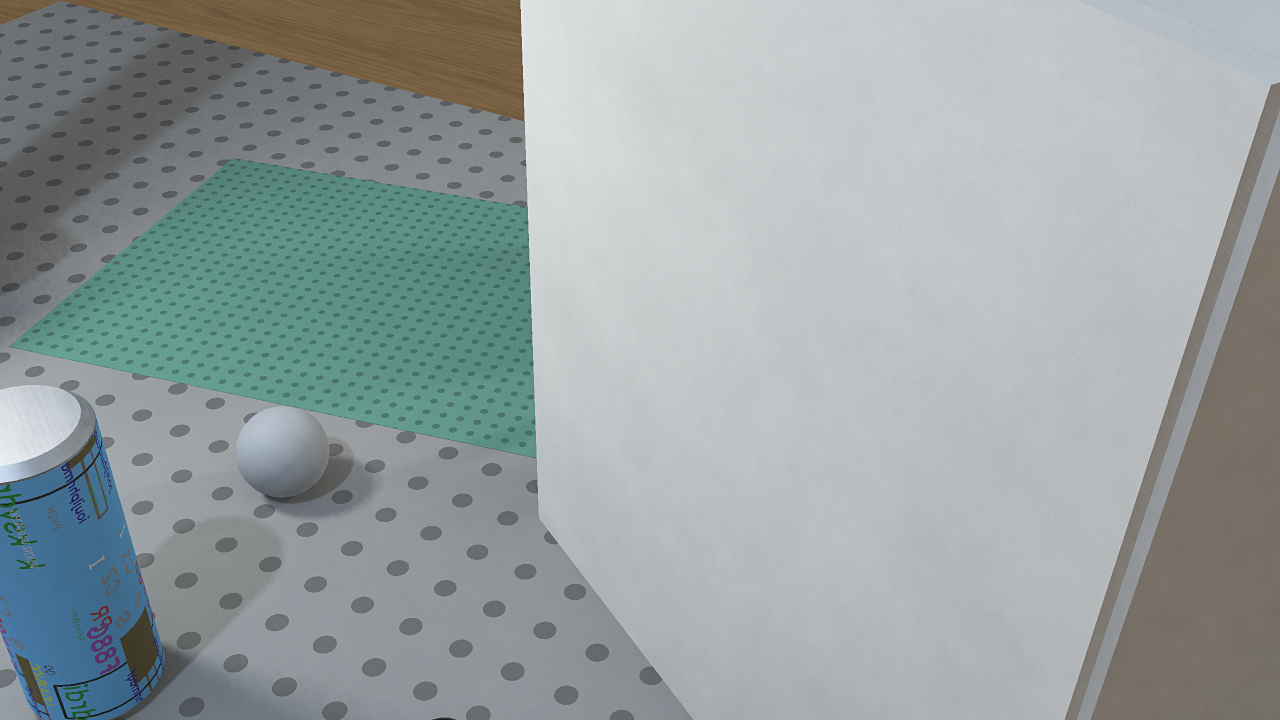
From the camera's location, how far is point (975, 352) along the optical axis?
30.8cm

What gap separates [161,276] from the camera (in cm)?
77.7

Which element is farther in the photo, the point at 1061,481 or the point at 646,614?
the point at 646,614

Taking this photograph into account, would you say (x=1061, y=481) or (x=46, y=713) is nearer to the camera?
(x=1061, y=481)

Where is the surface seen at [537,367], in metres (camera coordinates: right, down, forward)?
(-0.044, 0.003, 0.560)

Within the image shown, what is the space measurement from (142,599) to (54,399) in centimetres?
9.1

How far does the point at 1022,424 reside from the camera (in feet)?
0.986

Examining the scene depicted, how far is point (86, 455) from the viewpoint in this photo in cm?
45.5

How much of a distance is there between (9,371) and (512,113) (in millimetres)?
2468

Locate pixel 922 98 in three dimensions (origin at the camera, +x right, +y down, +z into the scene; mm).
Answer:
(64, -59, 298)

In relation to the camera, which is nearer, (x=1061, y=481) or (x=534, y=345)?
(x=1061, y=481)

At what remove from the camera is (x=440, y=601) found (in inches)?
22.52

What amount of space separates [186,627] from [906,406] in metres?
0.356

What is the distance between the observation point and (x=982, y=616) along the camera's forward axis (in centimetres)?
33.5

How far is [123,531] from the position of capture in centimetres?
48.8

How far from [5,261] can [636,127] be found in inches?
20.83

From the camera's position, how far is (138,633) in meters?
0.507
